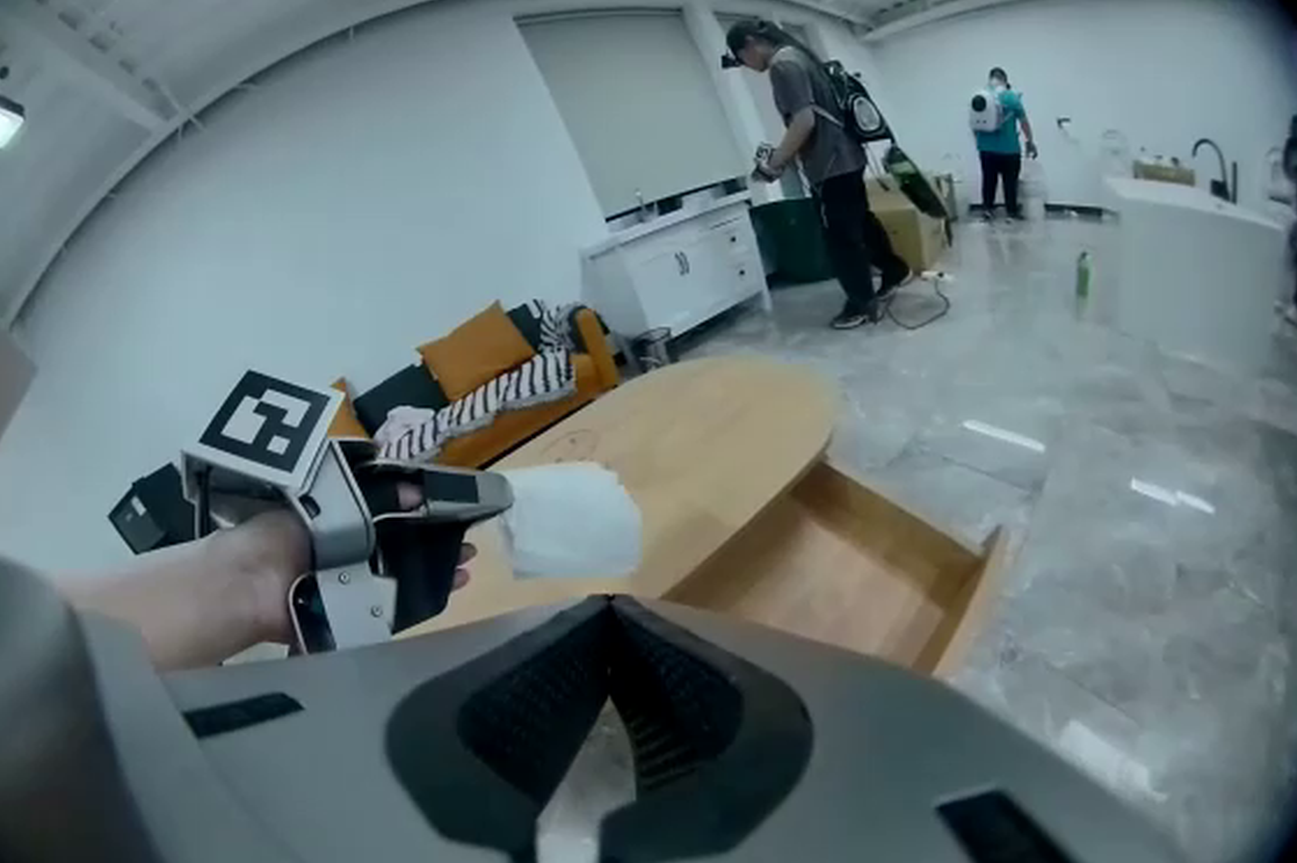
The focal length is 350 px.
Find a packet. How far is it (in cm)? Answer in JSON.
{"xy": [571, 516], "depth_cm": 24.3}
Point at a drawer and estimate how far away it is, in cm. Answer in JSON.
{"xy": [843, 571], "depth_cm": 37.2}
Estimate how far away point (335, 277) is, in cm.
149.1
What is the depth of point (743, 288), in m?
2.077
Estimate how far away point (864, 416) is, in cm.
102.0
